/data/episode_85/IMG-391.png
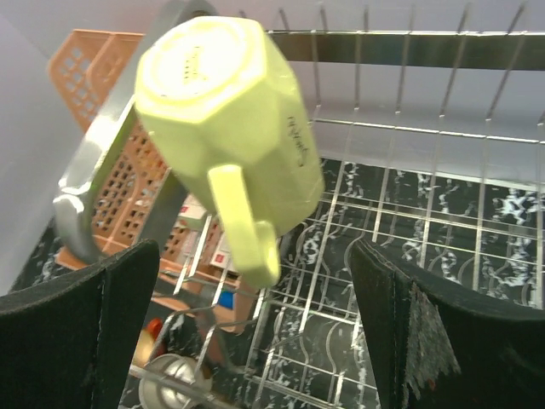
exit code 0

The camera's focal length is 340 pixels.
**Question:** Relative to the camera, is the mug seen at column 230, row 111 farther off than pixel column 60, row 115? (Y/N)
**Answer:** N.

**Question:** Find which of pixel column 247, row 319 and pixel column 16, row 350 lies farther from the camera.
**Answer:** Pixel column 247, row 319.

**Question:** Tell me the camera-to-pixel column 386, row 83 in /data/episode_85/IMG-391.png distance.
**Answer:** 46.1 centimetres.

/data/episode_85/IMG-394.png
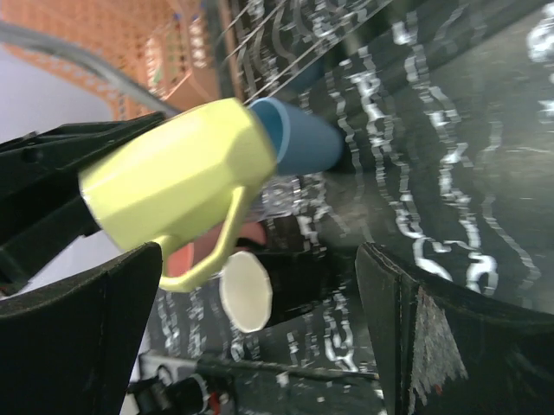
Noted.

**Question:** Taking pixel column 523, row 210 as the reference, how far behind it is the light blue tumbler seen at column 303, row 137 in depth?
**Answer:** 6.4 centimetres.

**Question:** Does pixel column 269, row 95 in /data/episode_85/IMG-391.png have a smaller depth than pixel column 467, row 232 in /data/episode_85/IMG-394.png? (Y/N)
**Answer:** Y.

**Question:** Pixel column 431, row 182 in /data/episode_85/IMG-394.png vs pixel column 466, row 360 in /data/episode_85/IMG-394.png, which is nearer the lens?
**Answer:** Pixel column 466, row 360 in /data/episode_85/IMG-394.png.

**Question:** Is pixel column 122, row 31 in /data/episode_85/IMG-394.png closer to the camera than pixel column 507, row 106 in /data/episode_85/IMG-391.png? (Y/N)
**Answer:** N.

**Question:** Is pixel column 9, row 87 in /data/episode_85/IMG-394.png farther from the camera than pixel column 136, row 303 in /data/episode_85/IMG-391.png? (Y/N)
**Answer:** Y.

